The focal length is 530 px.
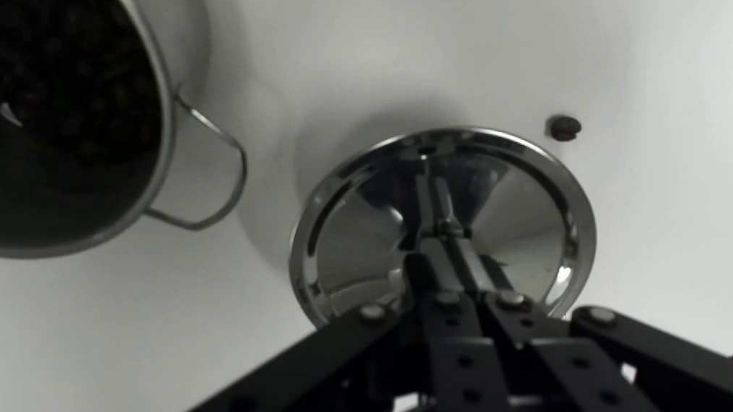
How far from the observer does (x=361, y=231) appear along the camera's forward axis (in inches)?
7.43

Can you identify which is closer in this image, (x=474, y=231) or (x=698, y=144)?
(x=474, y=231)

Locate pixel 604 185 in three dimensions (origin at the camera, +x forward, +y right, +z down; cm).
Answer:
(22.4, 9.9, -0.8)

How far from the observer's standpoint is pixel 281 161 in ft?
0.684

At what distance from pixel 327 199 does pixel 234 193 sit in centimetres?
5.2

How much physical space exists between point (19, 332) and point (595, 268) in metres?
0.275

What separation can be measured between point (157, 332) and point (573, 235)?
0.194 meters

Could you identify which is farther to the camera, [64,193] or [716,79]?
[716,79]

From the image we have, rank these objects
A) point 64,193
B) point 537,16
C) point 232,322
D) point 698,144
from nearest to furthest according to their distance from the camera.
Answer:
1. point 64,193
2. point 537,16
3. point 698,144
4. point 232,322

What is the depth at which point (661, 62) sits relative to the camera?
0.653ft

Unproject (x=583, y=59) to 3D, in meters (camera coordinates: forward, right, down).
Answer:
(0.196, 0.078, -0.053)

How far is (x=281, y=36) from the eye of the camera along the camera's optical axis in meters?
0.183

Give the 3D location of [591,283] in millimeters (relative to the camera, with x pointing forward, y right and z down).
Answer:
(251, 105, 36)

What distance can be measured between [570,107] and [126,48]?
160 mm

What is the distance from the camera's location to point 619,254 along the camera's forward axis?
0.244 meters

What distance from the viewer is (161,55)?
118 millimetres

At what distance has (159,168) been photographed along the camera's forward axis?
0.133 metres

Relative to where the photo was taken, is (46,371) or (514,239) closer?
(514,239)

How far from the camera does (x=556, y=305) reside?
0.196m

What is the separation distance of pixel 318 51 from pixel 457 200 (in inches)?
2.81

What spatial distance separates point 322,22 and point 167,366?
19.0cm

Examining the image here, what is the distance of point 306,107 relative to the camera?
19.8 cm

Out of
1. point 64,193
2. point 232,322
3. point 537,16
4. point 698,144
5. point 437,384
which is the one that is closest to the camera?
point 437,384
